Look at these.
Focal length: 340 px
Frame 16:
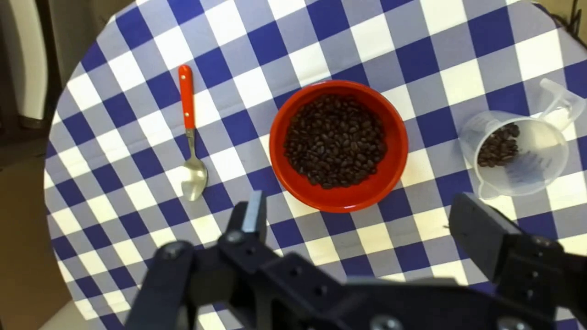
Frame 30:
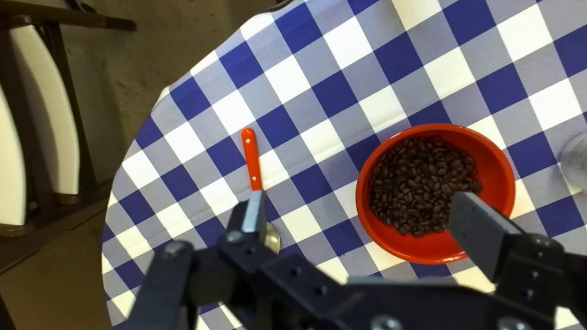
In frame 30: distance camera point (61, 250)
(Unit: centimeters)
103.8 centimeters
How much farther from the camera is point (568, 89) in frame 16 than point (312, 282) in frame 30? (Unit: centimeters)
29.3 centimeters
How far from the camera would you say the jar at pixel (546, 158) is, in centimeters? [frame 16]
35.7 centimeters
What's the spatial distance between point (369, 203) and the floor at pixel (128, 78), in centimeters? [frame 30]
111.1 centimeters
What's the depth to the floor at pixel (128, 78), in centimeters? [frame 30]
120.6 centimeters
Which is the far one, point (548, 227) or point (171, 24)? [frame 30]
point (171, 24)
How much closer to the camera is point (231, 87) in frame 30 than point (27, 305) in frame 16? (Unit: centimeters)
63.0 centimeters
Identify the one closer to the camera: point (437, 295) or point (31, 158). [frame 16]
point (437, 295)
